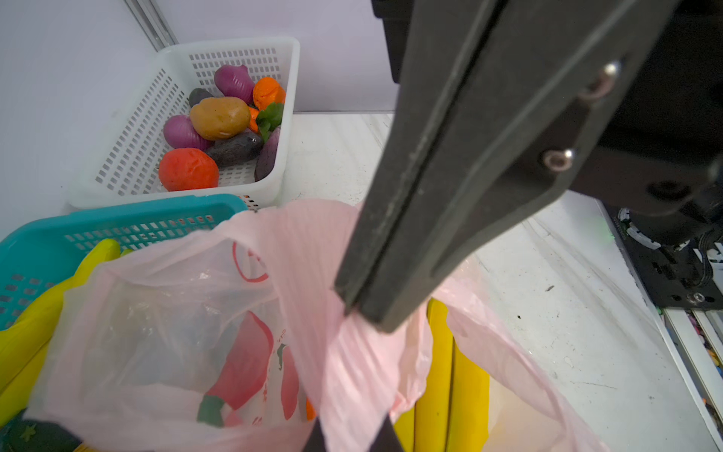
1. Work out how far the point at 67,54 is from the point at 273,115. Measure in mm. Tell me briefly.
~269 mm
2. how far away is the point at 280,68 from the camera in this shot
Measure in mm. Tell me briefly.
Roughly 495 mm.
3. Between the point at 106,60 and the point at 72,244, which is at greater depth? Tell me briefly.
The point at 106,60 is the farther one.
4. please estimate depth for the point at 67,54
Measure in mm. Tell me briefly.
That's 343 mm.
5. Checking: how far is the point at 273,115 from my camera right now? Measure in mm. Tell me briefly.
Roughly 449 mm.
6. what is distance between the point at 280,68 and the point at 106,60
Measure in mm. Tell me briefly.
~265 mm
